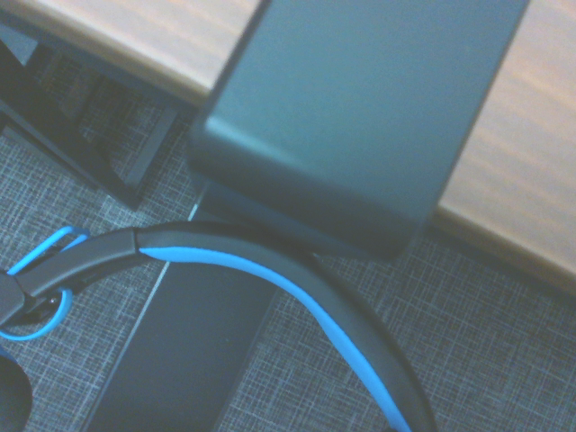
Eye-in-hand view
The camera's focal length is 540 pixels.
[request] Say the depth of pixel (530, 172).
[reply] Approximately 87mm.
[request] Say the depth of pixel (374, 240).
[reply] Approximately 72mm.
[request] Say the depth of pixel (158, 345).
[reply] Approximately 150mm.
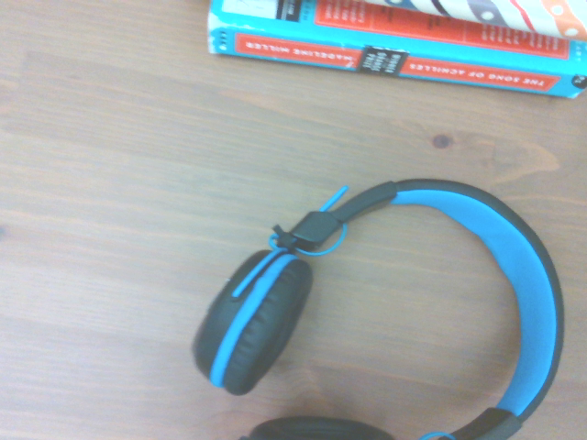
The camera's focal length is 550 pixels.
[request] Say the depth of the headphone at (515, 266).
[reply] Approximately 303mm.
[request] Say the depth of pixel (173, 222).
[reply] Approximately 306mm.
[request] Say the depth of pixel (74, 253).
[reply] Approximately 300mm.
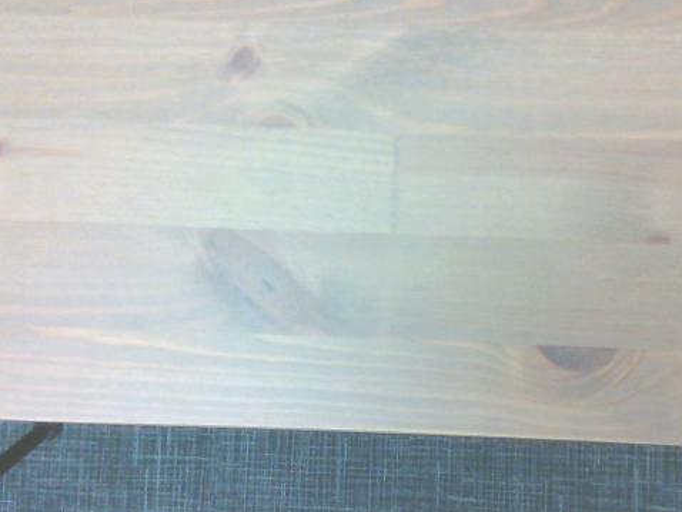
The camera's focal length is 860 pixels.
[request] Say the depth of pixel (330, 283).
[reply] Approximately 380mm.
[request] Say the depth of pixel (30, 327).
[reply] Approximately 385mm.
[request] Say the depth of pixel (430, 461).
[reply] Approximately 1216mm.
